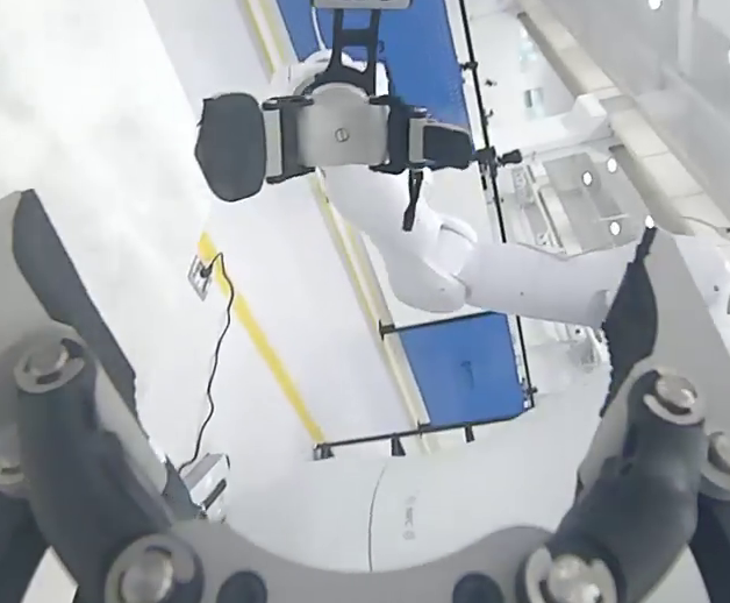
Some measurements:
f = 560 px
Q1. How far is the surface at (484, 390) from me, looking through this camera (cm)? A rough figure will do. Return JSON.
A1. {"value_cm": 513}

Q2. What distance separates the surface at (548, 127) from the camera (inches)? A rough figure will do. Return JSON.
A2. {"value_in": 236}

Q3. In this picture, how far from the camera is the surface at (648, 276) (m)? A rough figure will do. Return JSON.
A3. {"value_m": 0.11}

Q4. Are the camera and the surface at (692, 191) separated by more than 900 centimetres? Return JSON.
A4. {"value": false}

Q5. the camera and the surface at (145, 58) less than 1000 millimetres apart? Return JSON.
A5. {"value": true}

